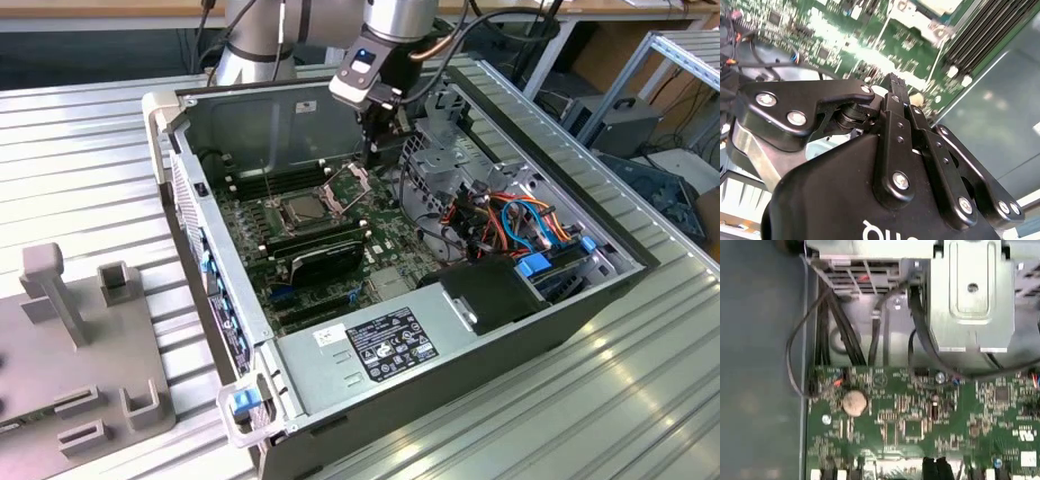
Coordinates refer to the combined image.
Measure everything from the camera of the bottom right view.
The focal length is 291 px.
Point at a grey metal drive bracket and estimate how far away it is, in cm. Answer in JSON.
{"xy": [972, 280], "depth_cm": 16.6}
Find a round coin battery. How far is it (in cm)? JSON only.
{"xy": [854, 403], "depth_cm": 23.9}
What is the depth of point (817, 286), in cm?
24.5
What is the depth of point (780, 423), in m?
0.197
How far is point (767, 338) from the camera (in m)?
0.174
